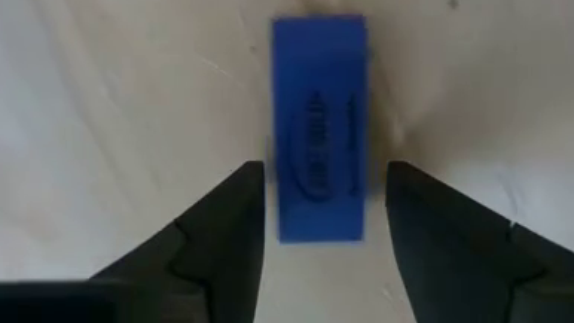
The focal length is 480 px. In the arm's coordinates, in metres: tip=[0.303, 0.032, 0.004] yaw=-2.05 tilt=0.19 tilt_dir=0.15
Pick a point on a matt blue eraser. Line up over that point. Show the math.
Matt blue eraser: pixel (321, 128)
Going straight down, the gripper lands at: (328, 182)
Offset right in the image: about -0.001 m
Offset up in the image: about 0.013 m
Image right, in the arm's axes = (cos(yaw), sin(yaw)) = (cos(-2.05), sin(-2.05)) = (-0.461, -0.887)
Image up, in the arm's axes = (-sin(yaw), cos(yaw)) = (0.887, -0.461)
Move = offset right * image right + offset up * image up = -0.001 * (-0.461, -0.887) + 0.013 * (0.887, -0.461) = (0.012, -0.005) m
New position = tip + move = (0.303, 0.032) + (0.012, -0.005) = (0.315, 0.027) m
Length of the move = sqrt(0.012^2 + (-0.005)^2) = 0.013 m
Already lined up (within 0.02 m)? 0.013 < 0.02, so yes
